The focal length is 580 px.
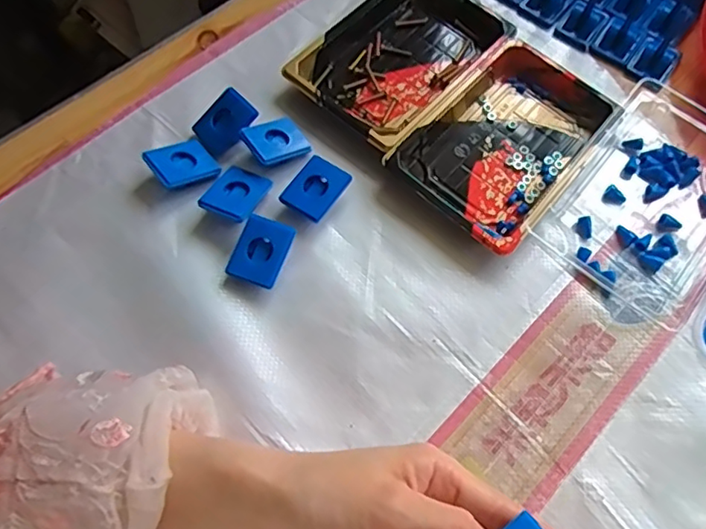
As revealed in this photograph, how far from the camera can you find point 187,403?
0.35 m

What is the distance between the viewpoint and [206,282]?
405 mm

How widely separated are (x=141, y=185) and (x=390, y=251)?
7.27 inches

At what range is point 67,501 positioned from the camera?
280mm

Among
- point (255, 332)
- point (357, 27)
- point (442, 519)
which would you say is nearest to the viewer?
point (442, 519)

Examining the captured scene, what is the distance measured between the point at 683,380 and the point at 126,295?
369 millimetres

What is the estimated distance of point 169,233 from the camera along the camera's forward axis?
417mm

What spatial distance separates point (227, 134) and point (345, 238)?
0.401ft

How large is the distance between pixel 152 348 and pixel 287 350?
0.277ft

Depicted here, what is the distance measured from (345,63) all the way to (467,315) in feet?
0.76

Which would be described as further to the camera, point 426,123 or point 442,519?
point 426,123

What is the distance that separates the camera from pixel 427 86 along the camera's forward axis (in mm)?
463

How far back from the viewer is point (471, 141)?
44.0 cm

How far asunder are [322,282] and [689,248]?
0.26m

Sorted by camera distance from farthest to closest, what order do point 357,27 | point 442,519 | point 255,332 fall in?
1. point 357,27
2. point 255,332
3. point 442,519

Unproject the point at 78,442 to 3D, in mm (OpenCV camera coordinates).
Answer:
(-124, 81, 286)

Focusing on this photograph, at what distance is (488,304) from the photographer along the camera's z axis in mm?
390

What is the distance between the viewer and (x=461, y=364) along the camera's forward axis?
37.7 cm

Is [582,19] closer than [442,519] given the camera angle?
No

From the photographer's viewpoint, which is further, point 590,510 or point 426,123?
point 426,123

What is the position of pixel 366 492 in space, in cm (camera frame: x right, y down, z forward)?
(0.7, 10.6, 27.8)

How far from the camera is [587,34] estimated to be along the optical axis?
0.48 m

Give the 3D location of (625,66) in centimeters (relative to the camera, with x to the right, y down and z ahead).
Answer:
(23.2, -16.8, 46.7)
